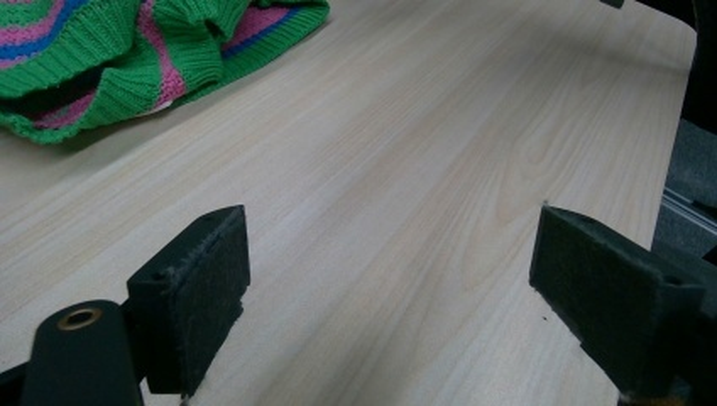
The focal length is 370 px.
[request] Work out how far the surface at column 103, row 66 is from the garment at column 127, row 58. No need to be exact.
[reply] 1 cm
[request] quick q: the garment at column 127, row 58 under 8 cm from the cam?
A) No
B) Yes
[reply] A
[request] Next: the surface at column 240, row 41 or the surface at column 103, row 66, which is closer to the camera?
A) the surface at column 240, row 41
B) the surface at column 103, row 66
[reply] B
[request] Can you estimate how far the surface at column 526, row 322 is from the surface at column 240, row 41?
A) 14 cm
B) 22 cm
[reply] B
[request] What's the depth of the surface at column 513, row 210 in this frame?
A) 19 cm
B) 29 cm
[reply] A
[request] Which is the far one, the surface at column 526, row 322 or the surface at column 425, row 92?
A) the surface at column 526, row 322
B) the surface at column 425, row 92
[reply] B
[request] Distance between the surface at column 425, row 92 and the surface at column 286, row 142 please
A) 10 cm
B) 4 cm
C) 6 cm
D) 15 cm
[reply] A
